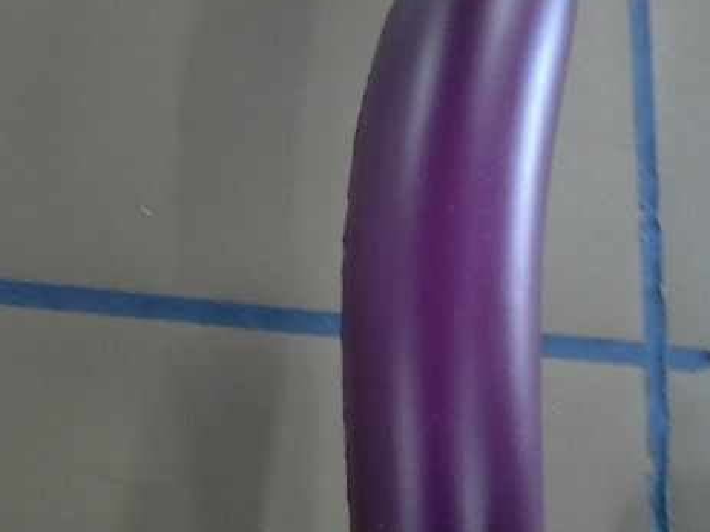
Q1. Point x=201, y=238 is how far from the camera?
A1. Approximately 29 cm.

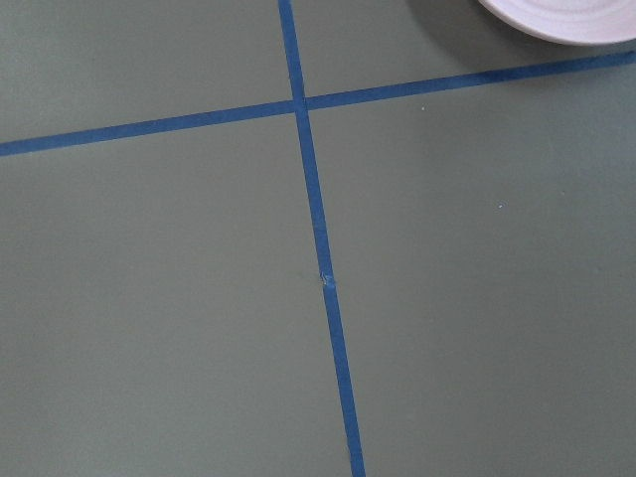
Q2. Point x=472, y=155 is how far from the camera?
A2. Approximately 36 cm.

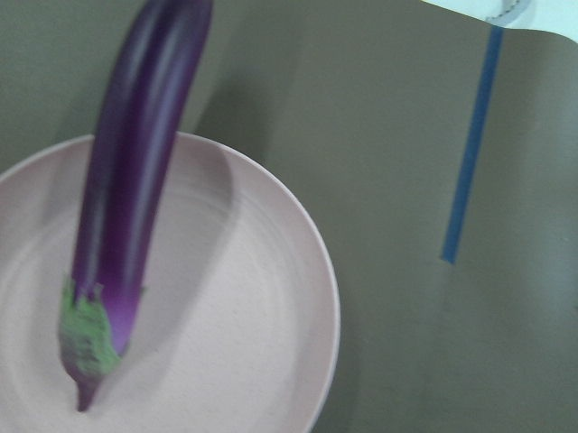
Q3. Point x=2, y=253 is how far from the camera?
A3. Approximately 24 cm.

